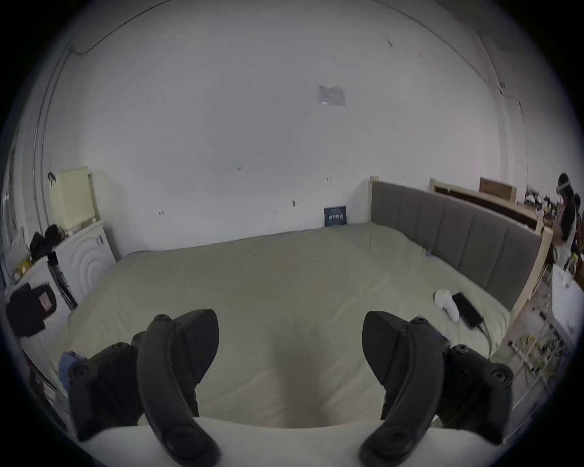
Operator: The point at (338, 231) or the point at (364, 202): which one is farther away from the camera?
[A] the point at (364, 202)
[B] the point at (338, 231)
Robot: A
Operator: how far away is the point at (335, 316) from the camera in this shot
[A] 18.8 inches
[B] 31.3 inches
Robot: A
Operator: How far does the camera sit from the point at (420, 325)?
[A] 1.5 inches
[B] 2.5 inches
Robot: B
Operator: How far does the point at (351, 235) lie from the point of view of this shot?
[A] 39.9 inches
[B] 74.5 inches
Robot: A
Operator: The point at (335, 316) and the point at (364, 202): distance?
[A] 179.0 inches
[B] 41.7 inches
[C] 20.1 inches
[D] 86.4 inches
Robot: B
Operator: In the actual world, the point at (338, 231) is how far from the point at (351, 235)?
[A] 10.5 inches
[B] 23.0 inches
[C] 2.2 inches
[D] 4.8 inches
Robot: D
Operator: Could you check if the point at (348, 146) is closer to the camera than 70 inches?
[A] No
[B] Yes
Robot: B
